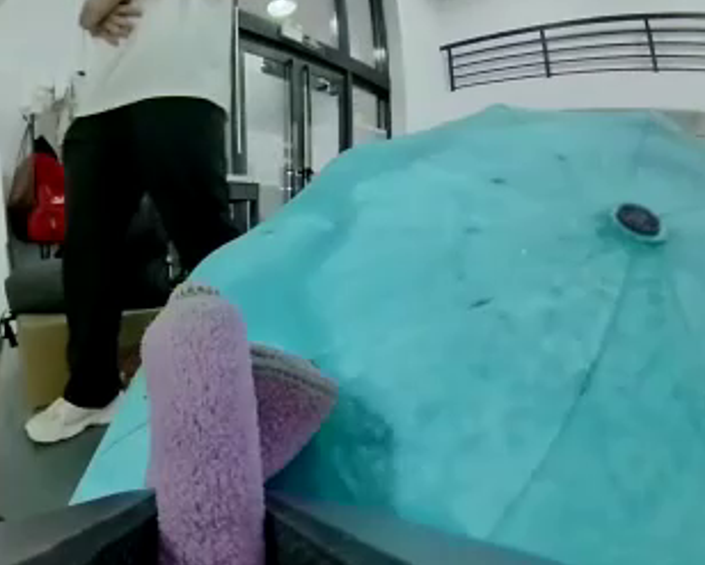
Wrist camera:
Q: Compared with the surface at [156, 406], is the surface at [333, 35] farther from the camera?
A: Yep
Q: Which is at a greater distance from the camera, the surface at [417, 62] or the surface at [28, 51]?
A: Probably the surface at [417, 62].
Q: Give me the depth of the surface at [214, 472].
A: Somewhere near 6.9 centimetres.
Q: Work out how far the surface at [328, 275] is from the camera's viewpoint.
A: I'd say 18.1 centimetres.
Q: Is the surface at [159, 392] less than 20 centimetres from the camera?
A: Yep
